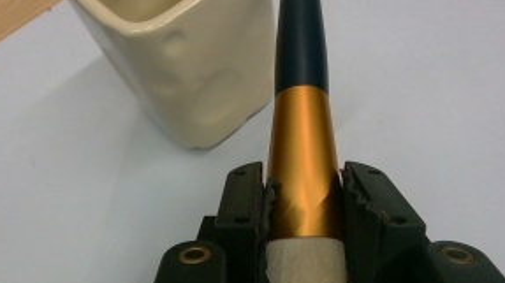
Give your best guess for how wide the gold ferrule is. I need it in m. 0.018
Could you check which is nearer to the camera, the beige holder or the gold ferrule? gold ferrule
